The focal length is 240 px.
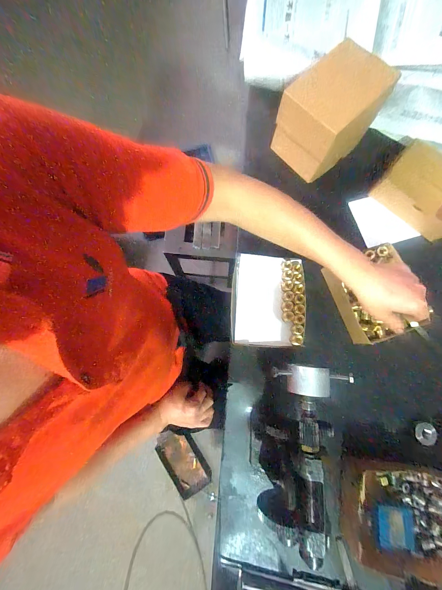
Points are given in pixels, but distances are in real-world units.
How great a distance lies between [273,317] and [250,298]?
0.173 feet

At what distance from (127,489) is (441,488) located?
3.197 ft

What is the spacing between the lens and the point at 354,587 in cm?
37.0

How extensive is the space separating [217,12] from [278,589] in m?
1.27

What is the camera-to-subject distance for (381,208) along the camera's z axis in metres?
0.50

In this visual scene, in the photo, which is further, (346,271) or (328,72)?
(328,72)

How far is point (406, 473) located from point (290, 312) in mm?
320

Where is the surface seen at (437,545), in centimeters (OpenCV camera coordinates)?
(33.1, 38.1, 35.9)

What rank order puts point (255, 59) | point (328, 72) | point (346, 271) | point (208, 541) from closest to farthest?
point (346, 271) → point (328, 72) → point (255, 59) → point (208, 541)

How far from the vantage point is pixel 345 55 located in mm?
362

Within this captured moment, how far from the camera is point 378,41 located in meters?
0.54

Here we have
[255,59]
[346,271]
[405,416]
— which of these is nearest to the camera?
[346,271]

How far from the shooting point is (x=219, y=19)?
66.1 cm

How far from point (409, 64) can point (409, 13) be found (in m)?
0.09

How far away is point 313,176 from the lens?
47.9cm

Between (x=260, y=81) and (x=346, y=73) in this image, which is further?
(x=260, y=81)

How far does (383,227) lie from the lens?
0.50 meters

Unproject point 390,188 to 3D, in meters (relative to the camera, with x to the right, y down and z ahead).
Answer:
(0.349, -0.218, 0.484)

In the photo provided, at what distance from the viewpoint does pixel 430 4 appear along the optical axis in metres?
0.50

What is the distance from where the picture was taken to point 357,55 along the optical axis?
365 millimetres

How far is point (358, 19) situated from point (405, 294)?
0.66 metres

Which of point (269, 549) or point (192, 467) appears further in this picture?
point (192, 467)

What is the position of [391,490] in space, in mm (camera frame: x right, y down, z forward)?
(283, 325, 390)
